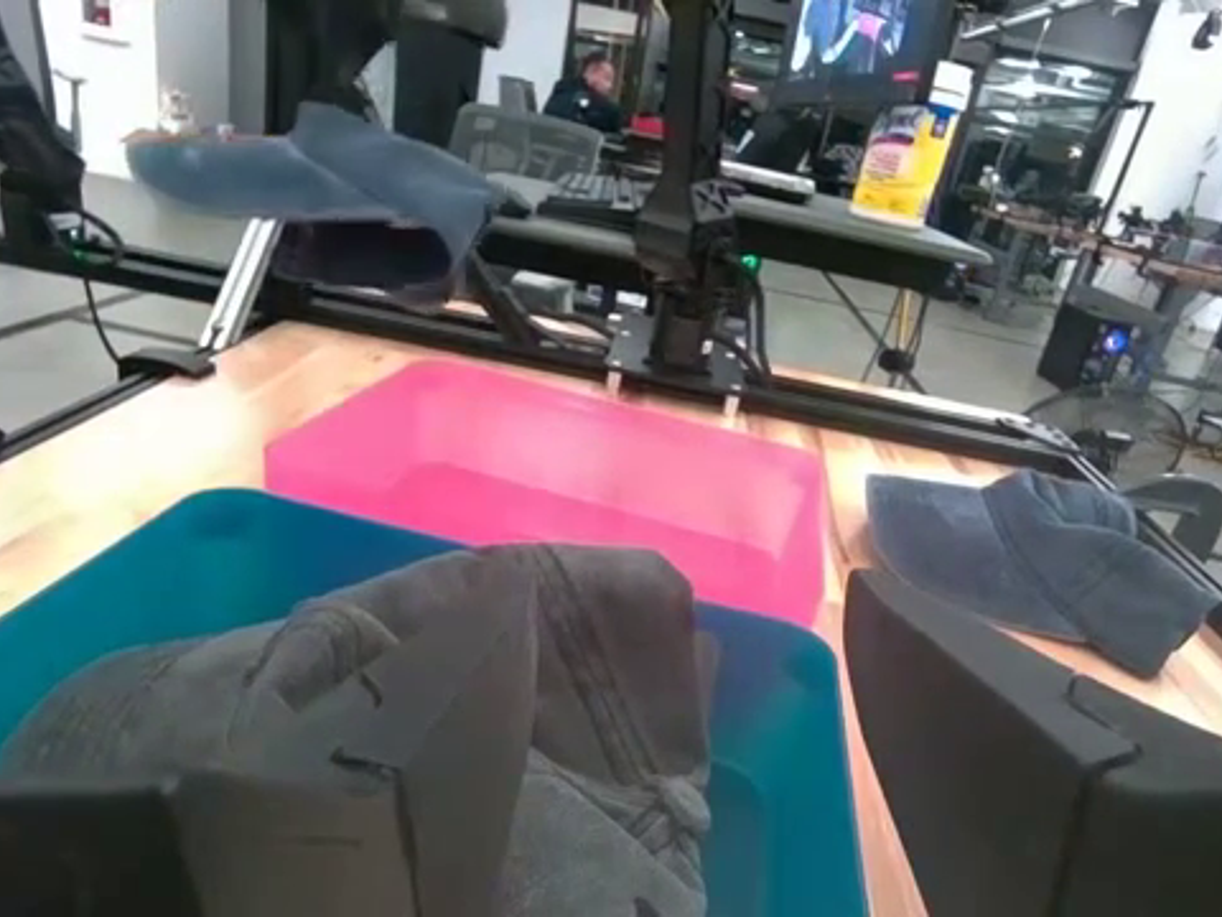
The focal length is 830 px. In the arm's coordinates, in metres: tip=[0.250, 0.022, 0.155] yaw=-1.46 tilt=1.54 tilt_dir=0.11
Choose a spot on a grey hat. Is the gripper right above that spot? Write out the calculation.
Grey hat: pixel (1022, 548)
Going straight down, the gripper lands: below the picture
Error right in the picture ≈ 0.253 m
Error up in the picture ≈ 0.337 m
Picture right, in the arm's axes = (cos(yaw), sin(yaw)) = (cos(-1.46), sin(-1.46)) = (0.111, -0.994)
Picture up, in the arm's axes = (-sin(yaw), cos(yaw)) = (0.994, 0.111)
Move = error right × picture right + error up × picture up = 0.253 × (0.111, -0.994) + 0.337 × (0.994, 0.111) = (0.363, -0.214) m
Target = tip + move = (0.250, 0.022) + (0.363, -0.214) = (0.613, -0.192) m
Distance to move = √(0.363² + (-0.214)²) = 0.421 m
Lined up (within 0.02 m)? 0.421 ≥ 0.02, so no
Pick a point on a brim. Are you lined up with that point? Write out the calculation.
Brim: pixel (930, 523)
Going straight down, the gripper lands: below the picture
Error right in the picture ≈ 0.205 m
Error up in the picture ≈ 0.361 m
Picture right, in the arm's axes = (cos(yaw), sin(yaw)) = (cos(-1.46), sin(-1.46)) = (0.111, -0.994)
Picture up, in the arm's axes = (-sin(yaw), cos(yaw)) = (0.994, 0.111)
Move = error right × picture right + error up × picture up = 0.205 × (0.111, -0.994) + 0.361 × (0.994, 0.111) = (0.382, -0.164) m
Target = tip + move = (0.250, 0.022) + (0.382, -0.164) = (0.632, -0.142) m
Distance to move = √(0.382² + (-0.164)²) = 0.416 m
Lined up (within 0.02 m)? 0.416 ≥ 0.02, so no
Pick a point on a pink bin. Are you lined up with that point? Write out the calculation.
Pink bin: pixel (479, 457)
Going straight down, the gripper lands: below the picture
Error right in the picture ≈ -0.074 m
Error up in the picture ≈ 0.382 m
Picture right, in the arm's axes = (cos(yaw), sin(yaw)) = (cos(-1.46), sin(-1.46)) = (0.111, -0.994)
Picture up, in the arm's axes = (-sin(yaw), cos(yaw)) = (0.994, 0.111)
Move = error right × picture right + error up × picture up = -0.074 × (0.111, -0.994) + 0.382 × (0.994, 0.111) = (0.371, 0.116) m
Target = tip + move = (0.250, 0.022) + (0.371, 0.116) = (0.621, 0.138) m
Distance to move = √(0.371² + 0.116²) = 0.389 m
Lined up (within 0.02 m)? 0.389 ≥ 0.02, so no
